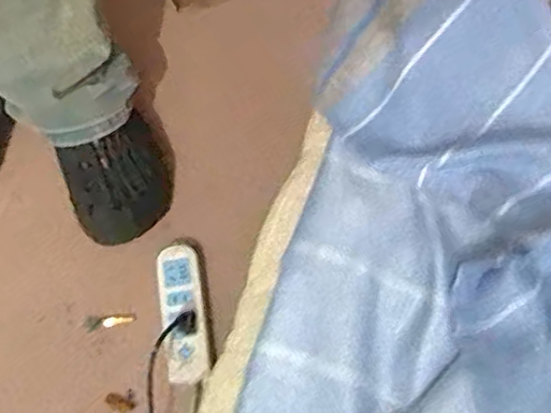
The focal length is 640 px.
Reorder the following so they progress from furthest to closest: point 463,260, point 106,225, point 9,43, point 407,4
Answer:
point 106,225 → point 9,43 → point 407,4 → point 463,260

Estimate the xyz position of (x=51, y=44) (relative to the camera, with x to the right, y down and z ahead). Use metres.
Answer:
(-0.242, -0.175, 0.704)

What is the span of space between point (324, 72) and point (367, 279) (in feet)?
0.49

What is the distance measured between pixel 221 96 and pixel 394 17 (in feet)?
2.36

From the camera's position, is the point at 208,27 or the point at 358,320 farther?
the point at 208,27

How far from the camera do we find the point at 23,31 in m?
0.69

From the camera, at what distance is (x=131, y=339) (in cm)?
79.6

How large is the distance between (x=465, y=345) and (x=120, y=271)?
1.860ft

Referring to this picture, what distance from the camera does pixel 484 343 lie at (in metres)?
0.33

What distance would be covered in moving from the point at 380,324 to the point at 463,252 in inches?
2.43

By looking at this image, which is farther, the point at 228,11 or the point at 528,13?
the point at 228,11

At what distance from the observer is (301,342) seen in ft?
1.14

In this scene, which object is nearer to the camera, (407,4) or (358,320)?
(358,320)

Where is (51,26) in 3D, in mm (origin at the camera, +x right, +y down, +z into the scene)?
(-235, -190, 686)

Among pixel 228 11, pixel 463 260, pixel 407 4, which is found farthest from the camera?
pixel 228 11

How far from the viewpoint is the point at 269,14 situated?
42.00 inches

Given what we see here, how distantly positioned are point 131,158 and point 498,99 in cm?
53.5

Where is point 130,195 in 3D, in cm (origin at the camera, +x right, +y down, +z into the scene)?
(-17.7, -1.3, 79.3)

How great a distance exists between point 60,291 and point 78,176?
5.90 inches

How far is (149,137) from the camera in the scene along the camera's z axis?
0.84 metres

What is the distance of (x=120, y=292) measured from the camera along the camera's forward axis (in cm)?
81.0

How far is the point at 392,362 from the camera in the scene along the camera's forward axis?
1.150 feet

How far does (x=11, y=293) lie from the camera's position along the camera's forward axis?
0.83 meters
